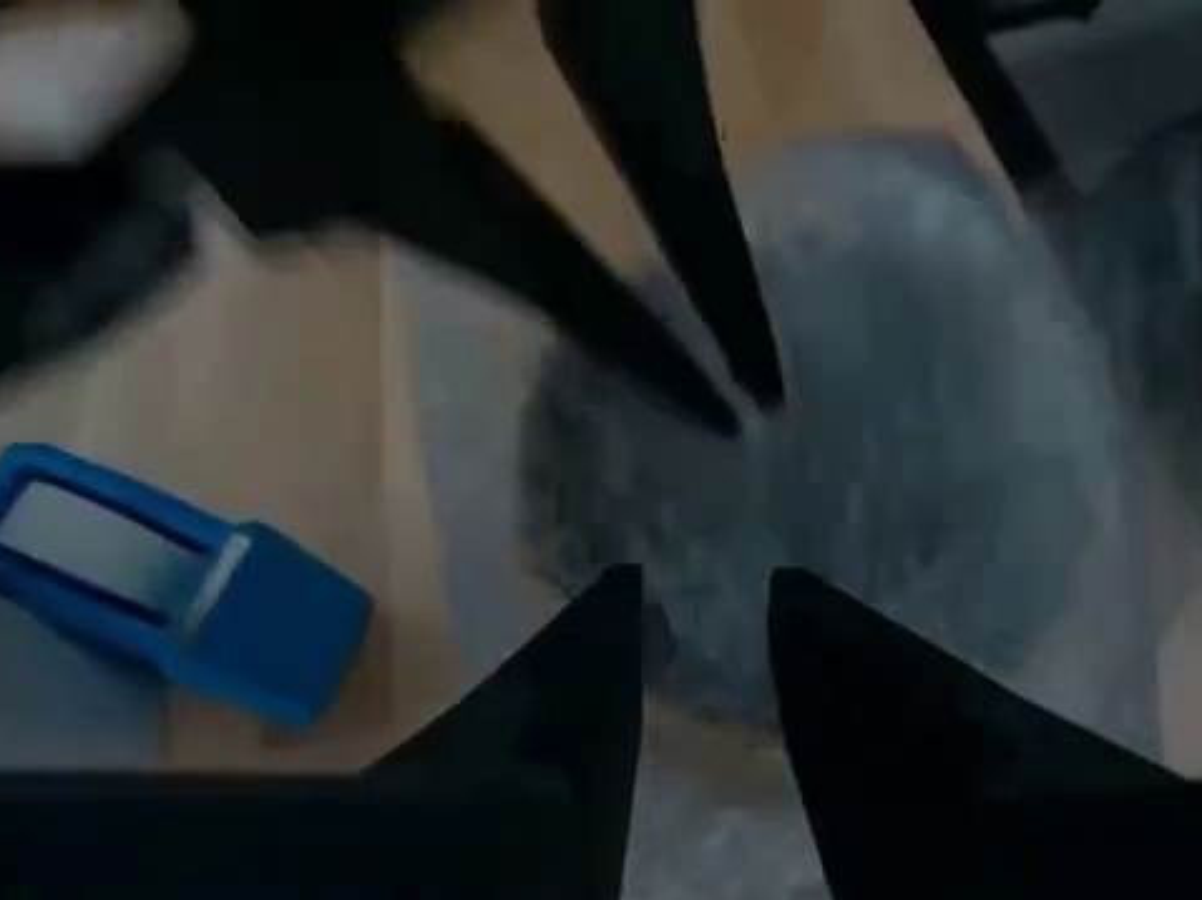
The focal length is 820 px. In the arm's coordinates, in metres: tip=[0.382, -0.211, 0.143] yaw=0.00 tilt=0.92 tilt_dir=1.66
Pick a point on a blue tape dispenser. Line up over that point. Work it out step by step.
Blue tape dispenser: pixel (137, 569)
Spot straight below the gripper: (725, 792)
Error right in the image: about -0.164 m
Error up in the image: about 0.055 m
Image right, in the arm's axes = (cos(yaw), sin(yaw)) = (cos(0.00), sin(0.00)) = (1.000, 0.000)
Image up, in the arm's axes = (-sin(yaw), cos(yaw)) = (0.000, 1.000)
Move = error right * image right + error up * image up = -0.164 * (1.000, 0.000) + 0.055 * (0.000, 1.000) = (-0.164, 0.055) m
New position = tip + move = (0.382, -0.211) + (-0.164, 0.055) = (0.218, -0.156) m
Distance to move = sqrt((-0.164)^2 + 0.055^2) = 0.173 m
Lined up before the move (within 0.02 m)? 0.173 >= 0.02, so no
